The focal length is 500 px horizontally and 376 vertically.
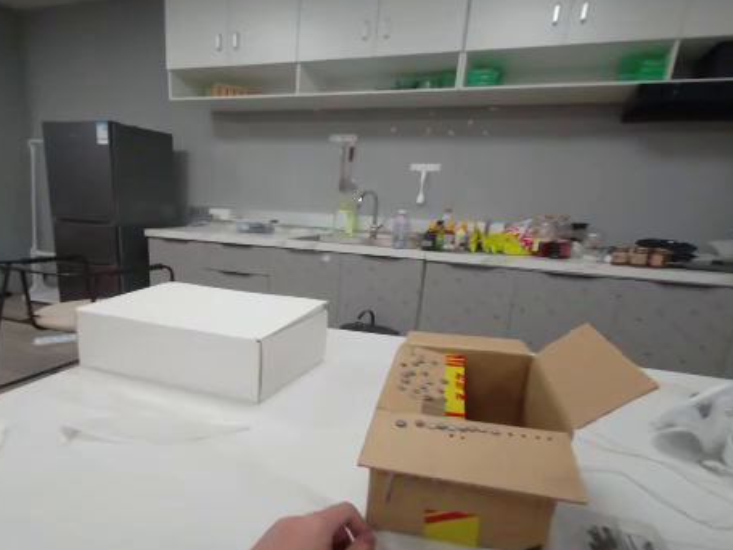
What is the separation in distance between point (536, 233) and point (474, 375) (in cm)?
206.7

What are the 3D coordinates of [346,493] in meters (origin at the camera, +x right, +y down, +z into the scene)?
(-0.023, 0.313, 0.534)

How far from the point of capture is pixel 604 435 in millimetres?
670

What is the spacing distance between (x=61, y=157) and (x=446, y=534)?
3430 millimetres

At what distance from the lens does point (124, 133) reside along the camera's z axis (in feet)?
9.049

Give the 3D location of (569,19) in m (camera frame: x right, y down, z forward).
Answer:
(0.801, -1.349, 2.109)

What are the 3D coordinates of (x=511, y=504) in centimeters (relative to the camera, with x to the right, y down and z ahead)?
(12.0, 25.5, 42.1)

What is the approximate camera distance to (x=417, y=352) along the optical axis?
1.920ft

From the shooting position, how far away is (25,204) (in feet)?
12.480

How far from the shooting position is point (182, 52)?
2.761 meters

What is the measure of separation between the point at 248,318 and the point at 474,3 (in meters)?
2.263

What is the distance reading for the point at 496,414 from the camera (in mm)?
621

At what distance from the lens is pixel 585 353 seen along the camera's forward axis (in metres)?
0.490

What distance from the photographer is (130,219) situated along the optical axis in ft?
9.298

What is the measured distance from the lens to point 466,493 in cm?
42.6
